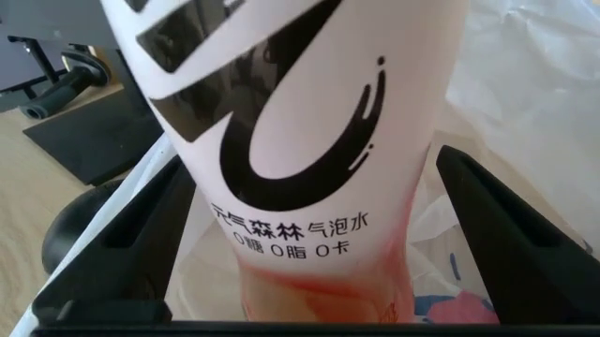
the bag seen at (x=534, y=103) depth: 131mm.
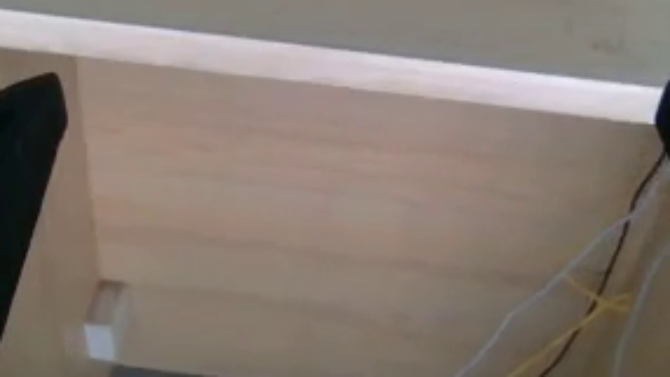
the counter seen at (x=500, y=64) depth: 331mm.
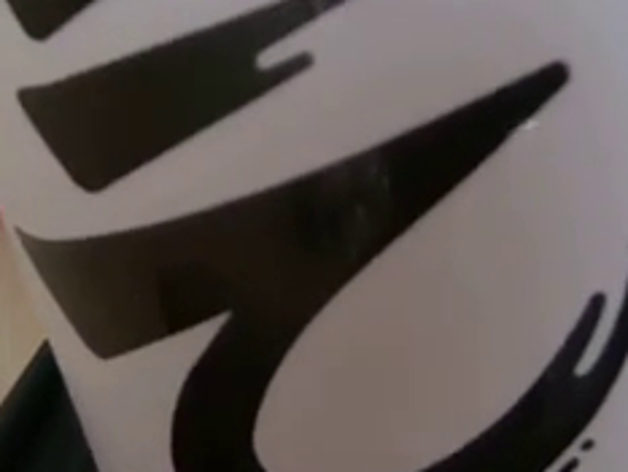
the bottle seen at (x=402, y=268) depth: 56mm.
